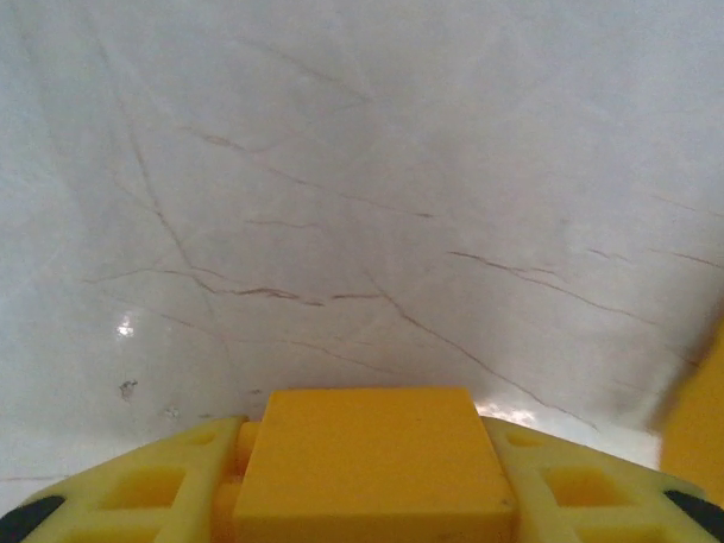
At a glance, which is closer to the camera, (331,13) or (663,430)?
(331,13)

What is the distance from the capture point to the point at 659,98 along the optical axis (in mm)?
84

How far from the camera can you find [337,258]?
88mm

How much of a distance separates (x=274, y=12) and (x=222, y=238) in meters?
0.039

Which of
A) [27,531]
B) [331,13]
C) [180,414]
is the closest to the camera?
[27,531]

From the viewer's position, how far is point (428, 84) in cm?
8.0

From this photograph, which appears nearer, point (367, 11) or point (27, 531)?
point (27, 531)

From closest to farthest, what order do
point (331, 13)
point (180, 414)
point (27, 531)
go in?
point (27, 531) → point (331, 13) → point (180, 414)

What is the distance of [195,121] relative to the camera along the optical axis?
0.079m

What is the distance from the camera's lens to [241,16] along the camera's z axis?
7.5 centimetres

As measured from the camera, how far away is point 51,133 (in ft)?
0.254

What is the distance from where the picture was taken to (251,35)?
0.076 meters

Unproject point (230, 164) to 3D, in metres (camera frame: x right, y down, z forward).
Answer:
(-0.023, -0.019, 0.082)

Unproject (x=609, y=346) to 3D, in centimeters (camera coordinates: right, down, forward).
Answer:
(5.2, 1.6, 9.9)

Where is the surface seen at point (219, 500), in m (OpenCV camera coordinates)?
(-0.021, 0.034, 0.068)

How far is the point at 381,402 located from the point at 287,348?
2.2cm

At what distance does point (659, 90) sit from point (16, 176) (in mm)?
115

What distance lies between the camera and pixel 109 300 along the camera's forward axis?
0.087 m

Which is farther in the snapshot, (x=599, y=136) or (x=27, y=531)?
(x=599, y=136)

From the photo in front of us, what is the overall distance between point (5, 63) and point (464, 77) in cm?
7.6

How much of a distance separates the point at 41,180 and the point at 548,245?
93 mm

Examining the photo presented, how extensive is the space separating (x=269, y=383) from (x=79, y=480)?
3.7 cm

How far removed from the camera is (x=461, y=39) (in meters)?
0.078
